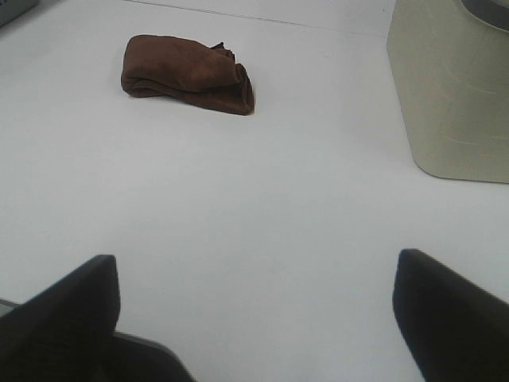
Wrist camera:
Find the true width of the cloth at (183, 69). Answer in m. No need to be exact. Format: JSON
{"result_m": 0.08}
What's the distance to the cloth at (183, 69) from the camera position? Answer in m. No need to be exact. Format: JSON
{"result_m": 0.52}
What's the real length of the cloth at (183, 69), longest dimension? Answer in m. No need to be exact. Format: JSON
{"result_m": 0.17}
